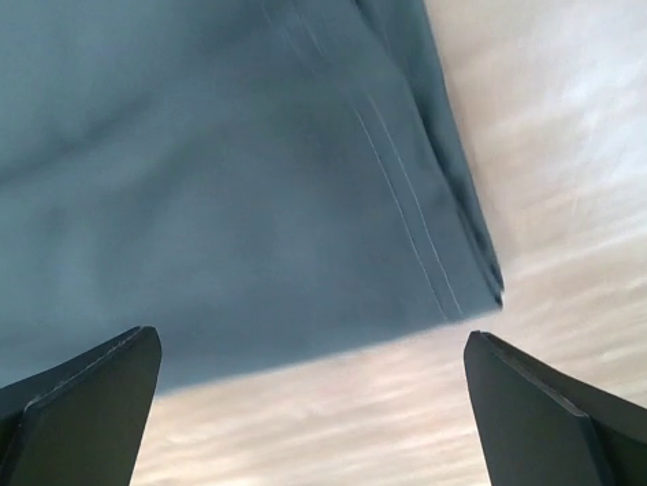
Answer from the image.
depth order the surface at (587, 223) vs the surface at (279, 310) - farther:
The surface at (279, 310).
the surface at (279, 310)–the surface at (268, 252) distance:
2.6 centimetres.
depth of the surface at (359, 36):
18.0 centimetres.
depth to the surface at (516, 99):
17.8 centimetres.
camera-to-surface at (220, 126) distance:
20.1 centimetres.
